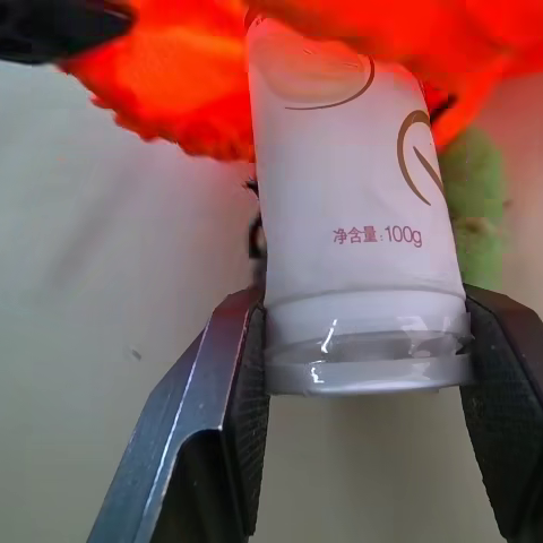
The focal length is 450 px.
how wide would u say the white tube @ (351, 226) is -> ~3.8 cm.
